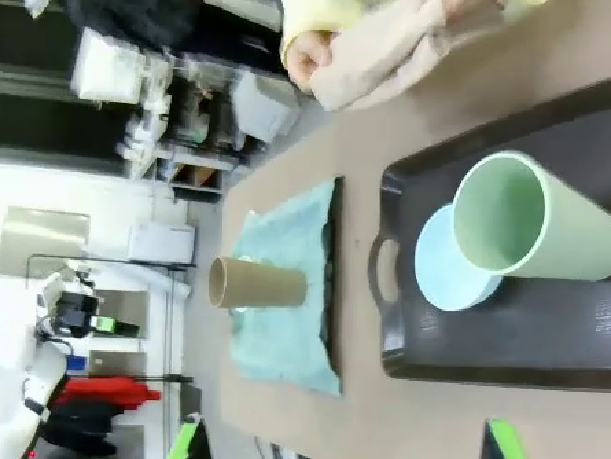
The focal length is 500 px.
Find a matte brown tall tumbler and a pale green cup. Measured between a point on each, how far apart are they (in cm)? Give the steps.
Matte brown tall tumbler: pixel (239, 282), depth ~ 78.5 cm
Pale green cup: pixel (522, 224), depth ~ 39.8 cm
Gap in the image plane ~ 31.5 cm
Depth gap = 78.5 - 39.8 = 38.7 cm
Total distance = sqrt(gap in the image plane**2 + depth gap**2) = sqrt(31.5**2 + 38.7**2) = 49.9 cm
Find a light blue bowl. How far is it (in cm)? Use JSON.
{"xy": [452, 285], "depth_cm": 51.8}
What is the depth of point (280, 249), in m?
0.946
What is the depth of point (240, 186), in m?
1.162
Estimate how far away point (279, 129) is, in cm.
290.6
